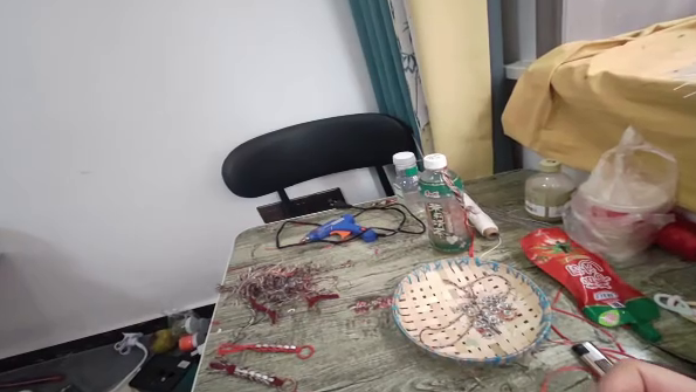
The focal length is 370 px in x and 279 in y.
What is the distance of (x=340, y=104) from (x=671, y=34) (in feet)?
2.15

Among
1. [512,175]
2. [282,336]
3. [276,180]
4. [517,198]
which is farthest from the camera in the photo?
[276,180]

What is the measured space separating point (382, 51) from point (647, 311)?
27.95 inches

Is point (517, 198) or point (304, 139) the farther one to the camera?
point (304, 139)

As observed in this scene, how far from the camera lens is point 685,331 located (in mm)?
422

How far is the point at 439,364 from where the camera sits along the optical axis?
0.44 meters

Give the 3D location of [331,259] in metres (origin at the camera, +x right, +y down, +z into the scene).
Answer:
(-0.031, 0.148, 0.662)

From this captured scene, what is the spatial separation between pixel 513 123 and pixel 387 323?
1.578ft

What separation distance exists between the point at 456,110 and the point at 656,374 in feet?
2.07

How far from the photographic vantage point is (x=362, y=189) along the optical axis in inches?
45.18

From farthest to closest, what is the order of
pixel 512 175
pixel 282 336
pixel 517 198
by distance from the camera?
pixel 512 175 > pixel 517 198 > pixel 282 336

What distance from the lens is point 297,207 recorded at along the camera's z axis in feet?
3.71

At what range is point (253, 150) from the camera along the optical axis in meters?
0.88

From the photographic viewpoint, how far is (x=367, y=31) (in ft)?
2.49

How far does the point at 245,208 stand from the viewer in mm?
1117

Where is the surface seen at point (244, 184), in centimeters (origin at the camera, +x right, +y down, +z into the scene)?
(-25.8, -3.9, 91.2)

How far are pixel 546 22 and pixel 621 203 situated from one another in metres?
0.39

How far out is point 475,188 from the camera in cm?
79.7

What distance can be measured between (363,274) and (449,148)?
0.39 metres

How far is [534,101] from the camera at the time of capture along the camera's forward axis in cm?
58.8

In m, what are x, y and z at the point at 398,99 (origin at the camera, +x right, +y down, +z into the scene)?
(0.112, -0.286, 0.805)

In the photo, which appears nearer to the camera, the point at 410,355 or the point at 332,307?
the point at 410,355

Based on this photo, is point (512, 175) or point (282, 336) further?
point (512, 175)
